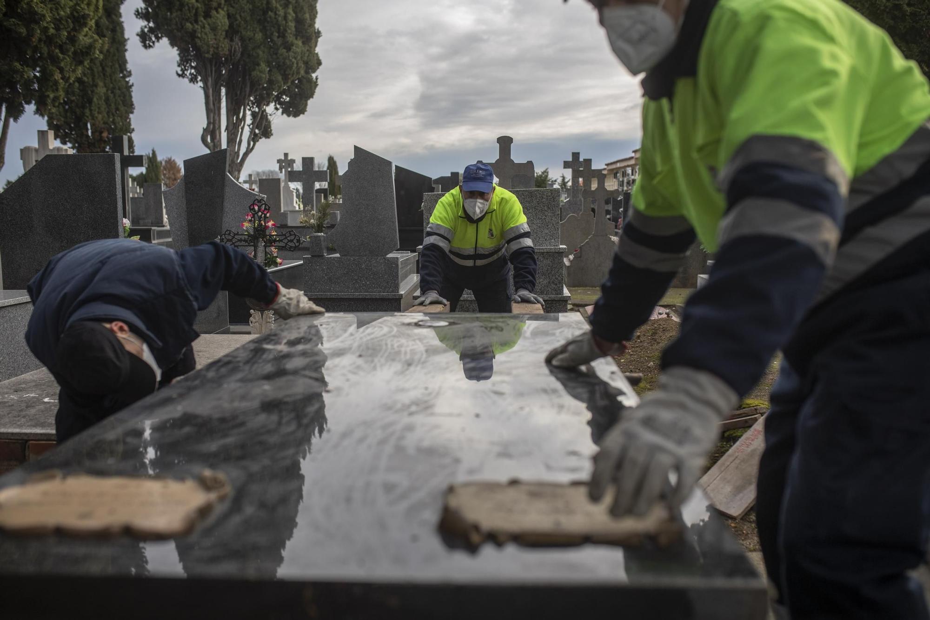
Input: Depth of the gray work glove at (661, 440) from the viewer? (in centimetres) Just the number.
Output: 142
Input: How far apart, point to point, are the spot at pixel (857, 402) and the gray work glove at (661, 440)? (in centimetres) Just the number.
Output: 38
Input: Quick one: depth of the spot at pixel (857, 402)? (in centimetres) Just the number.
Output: 160
